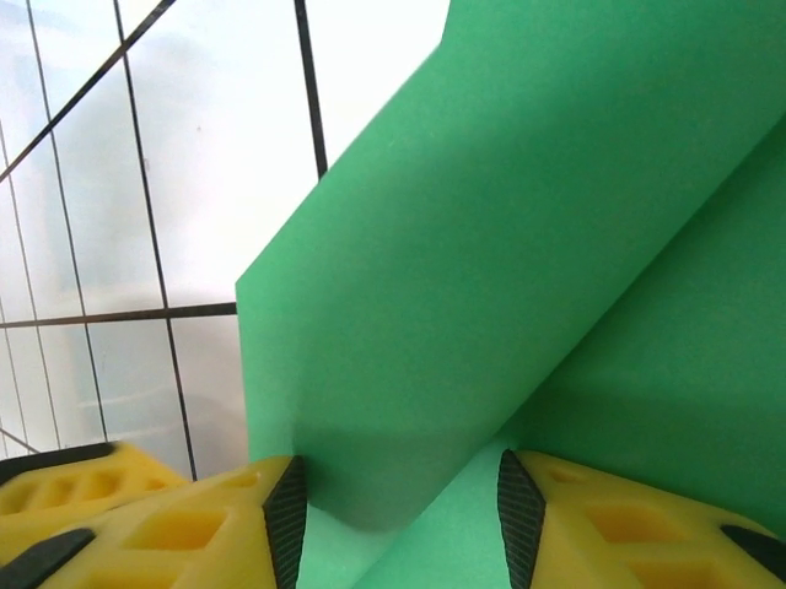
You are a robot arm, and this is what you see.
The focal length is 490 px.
(1) Hey, is the green sheet at x=528, y=172 within 13 cm of your fingertips right now? (Y/N)
Solution: Y
